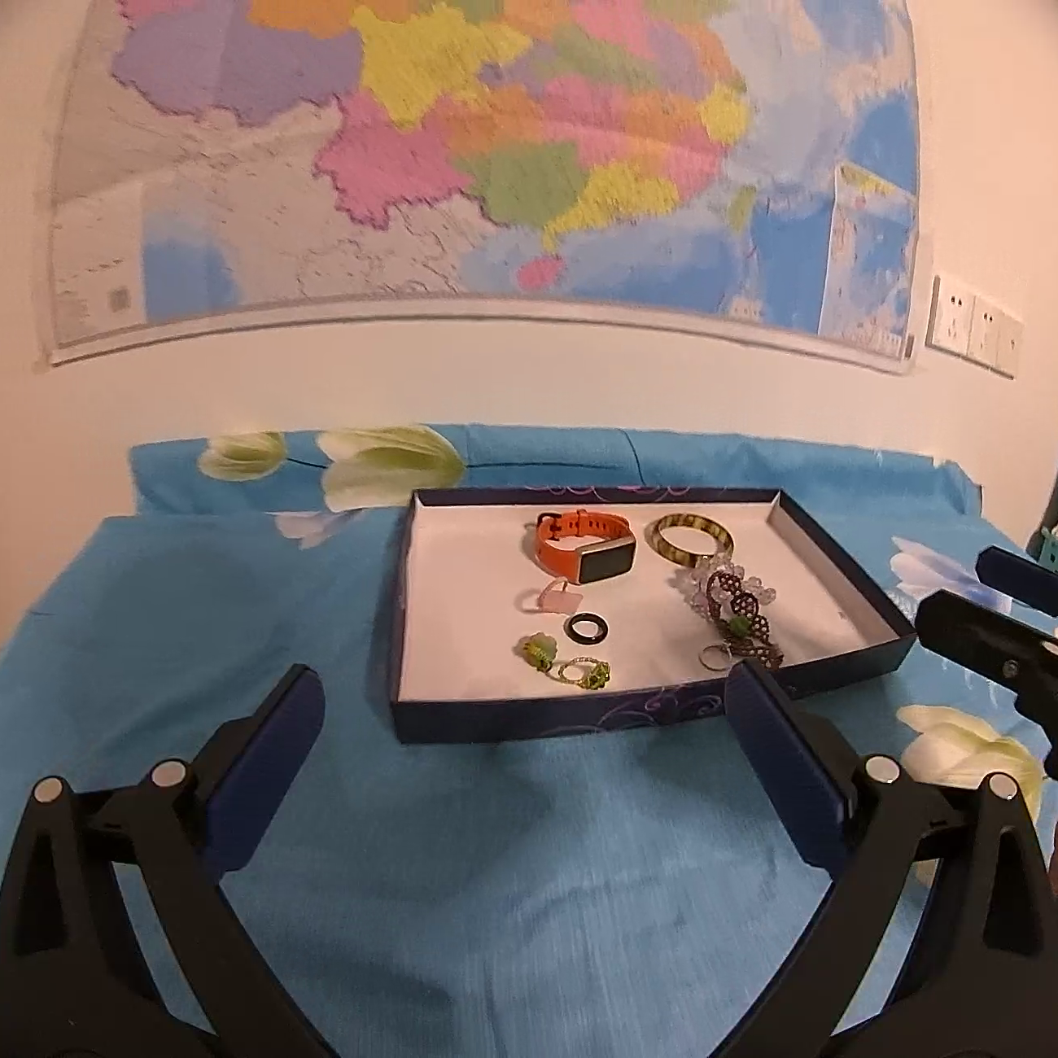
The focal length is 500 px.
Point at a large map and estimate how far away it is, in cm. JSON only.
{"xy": [683, 163], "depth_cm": 31.8}
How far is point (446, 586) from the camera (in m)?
0.299
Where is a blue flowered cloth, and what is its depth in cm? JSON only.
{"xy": [606, 894], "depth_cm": 14.8}
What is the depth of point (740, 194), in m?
0.333
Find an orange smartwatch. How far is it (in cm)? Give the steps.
Position in the image: (601, 560)
Edge pixels: (536, 547), (635, 547)
Size in the image = 635 − 536 = 99 px
Real size ≈ 6.2 cm
Distance from the camera = focal length × real size ÷ size in the image = 500 × 6.2 ÷ 99 = 31.3 cm
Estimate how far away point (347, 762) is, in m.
0.192
